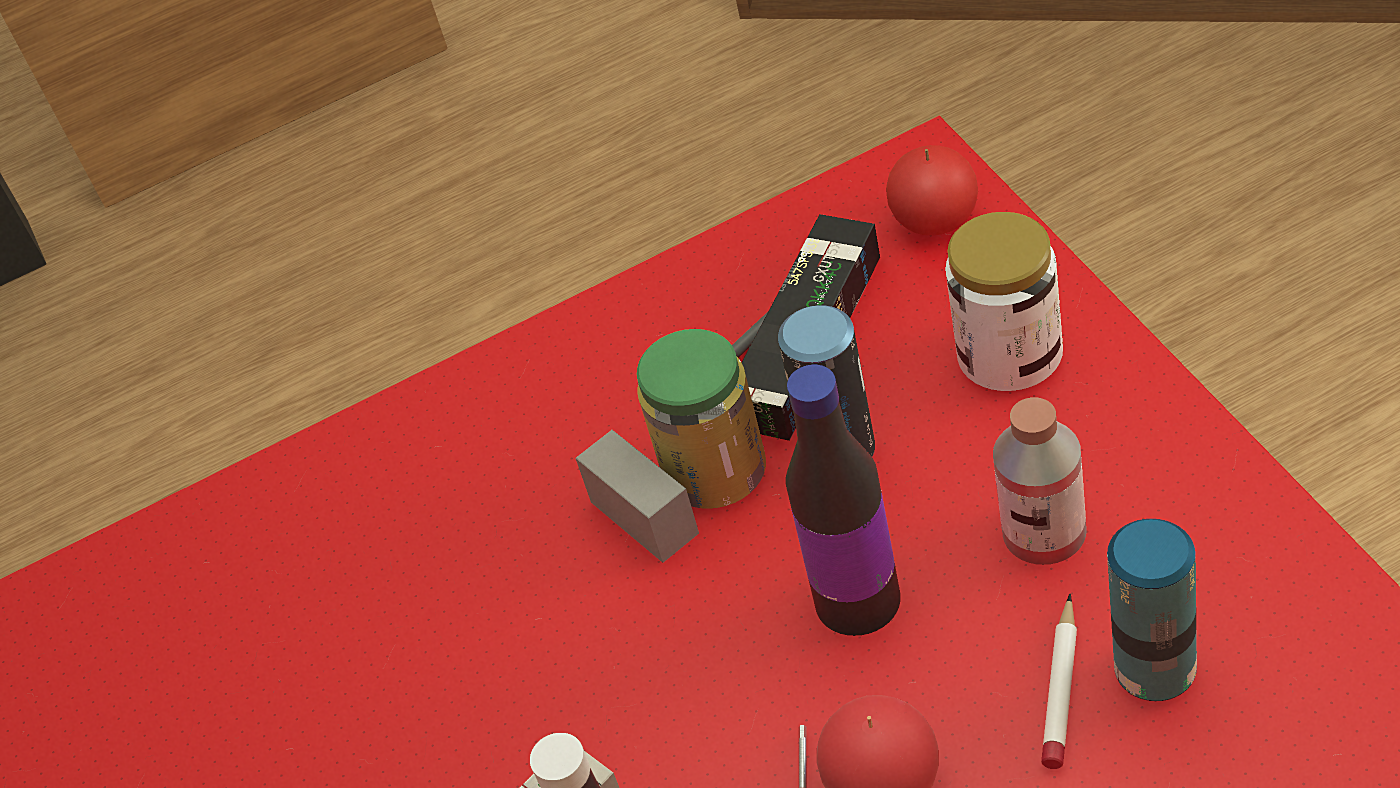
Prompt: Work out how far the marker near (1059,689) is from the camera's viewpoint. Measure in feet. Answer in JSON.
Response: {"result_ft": 4.6}

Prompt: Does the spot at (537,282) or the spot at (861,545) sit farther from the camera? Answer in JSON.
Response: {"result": "spot at (537,282)"}

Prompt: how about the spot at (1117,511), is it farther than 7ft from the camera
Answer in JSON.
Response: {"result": false}

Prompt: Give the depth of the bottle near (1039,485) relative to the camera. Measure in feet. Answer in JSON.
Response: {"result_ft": 4.6}

